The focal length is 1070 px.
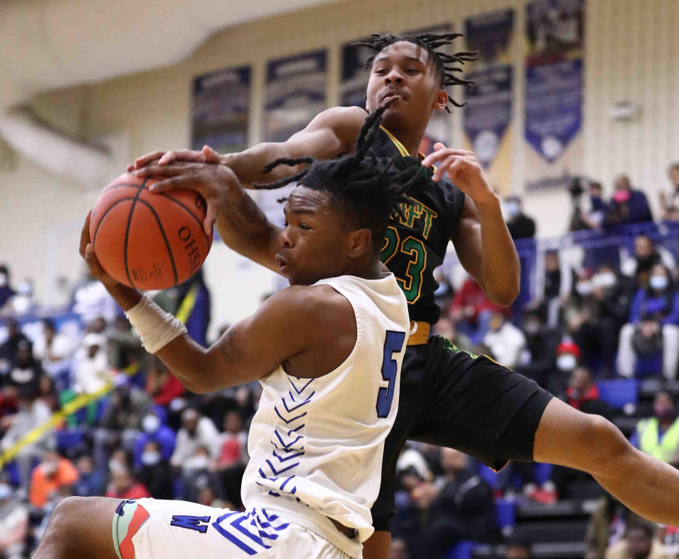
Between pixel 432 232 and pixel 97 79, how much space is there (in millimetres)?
16524

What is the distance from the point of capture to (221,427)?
1210cm

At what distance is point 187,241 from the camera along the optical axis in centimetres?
336

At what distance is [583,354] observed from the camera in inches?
429

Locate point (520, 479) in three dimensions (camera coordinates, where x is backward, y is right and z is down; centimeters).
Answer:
(-1006, 171, 189)

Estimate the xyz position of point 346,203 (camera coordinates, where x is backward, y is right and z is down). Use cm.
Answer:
(-327, 2, -23)

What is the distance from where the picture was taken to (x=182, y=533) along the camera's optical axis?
2951 mm

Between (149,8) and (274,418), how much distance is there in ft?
49.0

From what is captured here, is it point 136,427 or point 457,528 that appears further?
point 136,427

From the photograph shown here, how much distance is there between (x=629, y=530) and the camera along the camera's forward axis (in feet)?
25.8

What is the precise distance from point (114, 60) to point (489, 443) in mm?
16011

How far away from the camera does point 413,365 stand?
3.82m

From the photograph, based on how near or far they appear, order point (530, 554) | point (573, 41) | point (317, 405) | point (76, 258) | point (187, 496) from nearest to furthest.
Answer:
1. point (317, 405)
2. point (530, 554)
3. point (187, 496)
4. point (573, 41)
5. point (76, 258)

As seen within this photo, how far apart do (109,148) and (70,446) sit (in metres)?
7.51

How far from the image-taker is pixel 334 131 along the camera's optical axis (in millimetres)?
3840

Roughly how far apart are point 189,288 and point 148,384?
1.49m

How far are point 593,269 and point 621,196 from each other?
89 centimetres

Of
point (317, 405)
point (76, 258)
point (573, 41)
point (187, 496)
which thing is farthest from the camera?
point (76, 258)

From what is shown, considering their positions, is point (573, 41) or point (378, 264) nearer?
point (378, 264)

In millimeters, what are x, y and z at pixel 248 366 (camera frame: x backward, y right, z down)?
(-3117, -266, 254)

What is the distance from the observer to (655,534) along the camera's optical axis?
7.78m

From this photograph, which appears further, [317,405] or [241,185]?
[241,185]

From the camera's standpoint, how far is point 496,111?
15.8 meters
